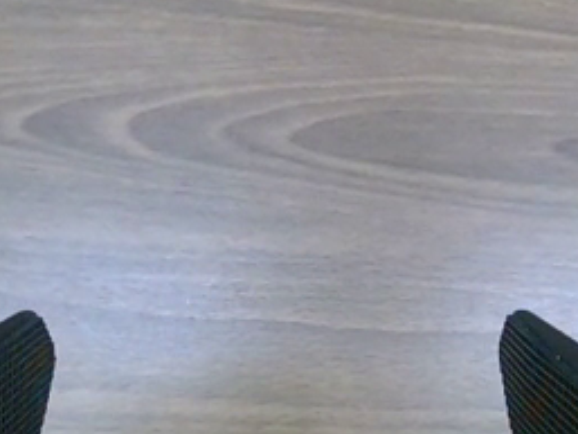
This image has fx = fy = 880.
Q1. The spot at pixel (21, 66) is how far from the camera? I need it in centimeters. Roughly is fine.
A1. 31 cm or so.

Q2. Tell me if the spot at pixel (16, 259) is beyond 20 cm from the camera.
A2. Yes.

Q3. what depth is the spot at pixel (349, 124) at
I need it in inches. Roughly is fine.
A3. Looks like 12 in.

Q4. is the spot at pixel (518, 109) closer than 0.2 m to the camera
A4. No.

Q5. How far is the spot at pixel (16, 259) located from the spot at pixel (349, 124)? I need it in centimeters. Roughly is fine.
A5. I'd say 12 cm.

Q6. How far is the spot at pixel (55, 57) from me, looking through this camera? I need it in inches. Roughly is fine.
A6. The camera is 12 in from the spot at pixel (55, 57).

